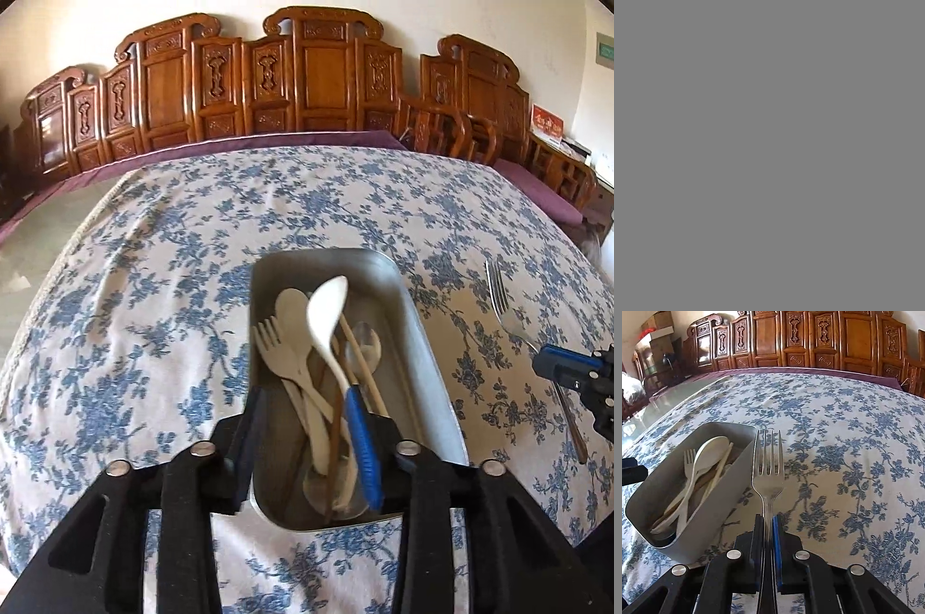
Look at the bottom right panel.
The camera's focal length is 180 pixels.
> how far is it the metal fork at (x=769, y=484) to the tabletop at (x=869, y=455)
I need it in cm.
Roughly 20.1 cm.
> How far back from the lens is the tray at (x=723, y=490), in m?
Roughly 0.191 m.
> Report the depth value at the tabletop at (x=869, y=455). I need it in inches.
Roughly 10.3 in.
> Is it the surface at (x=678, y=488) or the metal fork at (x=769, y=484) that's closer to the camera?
The metal fork at (x=769, y=484).
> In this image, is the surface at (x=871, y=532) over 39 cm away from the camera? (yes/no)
No.
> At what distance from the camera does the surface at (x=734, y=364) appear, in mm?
Roughly 1402 mm.
